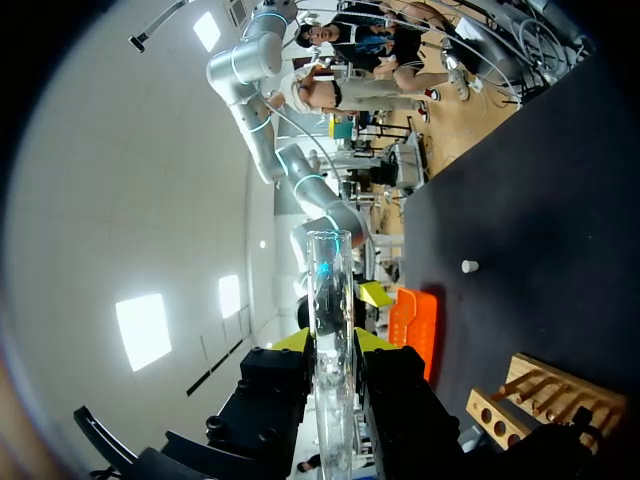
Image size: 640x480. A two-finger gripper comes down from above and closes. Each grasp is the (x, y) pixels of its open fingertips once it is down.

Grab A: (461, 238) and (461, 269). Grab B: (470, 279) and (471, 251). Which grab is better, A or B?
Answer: B

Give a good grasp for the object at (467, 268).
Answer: [[472, 254], [473, 277]]

